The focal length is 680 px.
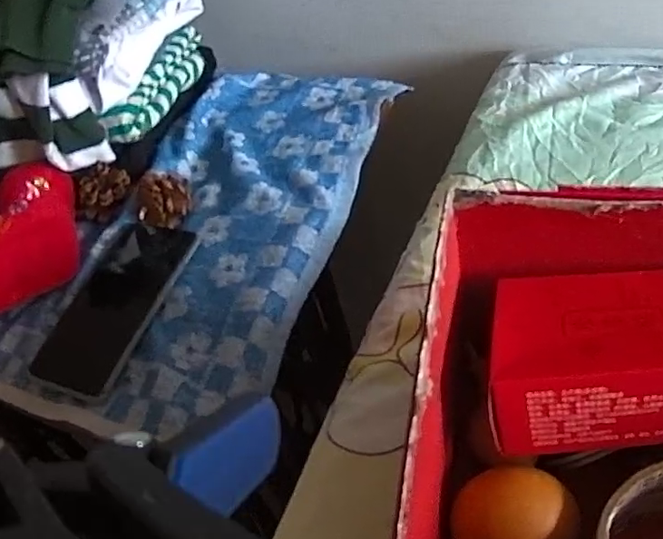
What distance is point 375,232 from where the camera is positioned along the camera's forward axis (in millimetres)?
901

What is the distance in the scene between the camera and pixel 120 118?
58.9cm

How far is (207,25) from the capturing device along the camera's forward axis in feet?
2.56

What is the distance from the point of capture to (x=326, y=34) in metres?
0.72

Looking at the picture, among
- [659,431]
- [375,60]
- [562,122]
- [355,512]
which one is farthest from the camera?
[375,60]

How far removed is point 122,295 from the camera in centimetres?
49.8

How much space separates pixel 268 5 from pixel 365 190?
0.26 metres

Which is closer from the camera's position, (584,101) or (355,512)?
(355,512)

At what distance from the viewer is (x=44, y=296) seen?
51.8 centimetres

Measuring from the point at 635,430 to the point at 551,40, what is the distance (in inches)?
18.75

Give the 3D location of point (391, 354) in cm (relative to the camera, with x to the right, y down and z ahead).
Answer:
(3.5, 5.1, 40.6)

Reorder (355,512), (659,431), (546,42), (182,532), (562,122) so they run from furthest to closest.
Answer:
(546,42) → (562,122) → (355,512) → (659,431) → (182,532)

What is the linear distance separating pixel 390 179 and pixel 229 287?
386mm

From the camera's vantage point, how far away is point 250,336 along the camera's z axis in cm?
45.6

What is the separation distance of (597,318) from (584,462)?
0.241 feet

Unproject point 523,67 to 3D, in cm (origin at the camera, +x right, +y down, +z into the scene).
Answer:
(17.7, -19.2, 60.2)

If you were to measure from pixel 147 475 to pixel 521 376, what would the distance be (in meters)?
0.20

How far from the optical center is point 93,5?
20.77 inches

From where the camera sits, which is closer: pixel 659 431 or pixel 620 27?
pixel 659 431

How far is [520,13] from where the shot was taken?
24.08 inches

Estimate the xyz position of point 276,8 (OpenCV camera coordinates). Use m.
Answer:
(-0.073, -0.289, 0.726)

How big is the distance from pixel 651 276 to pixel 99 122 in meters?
0.49

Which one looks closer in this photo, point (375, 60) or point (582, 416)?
point (582, 416)
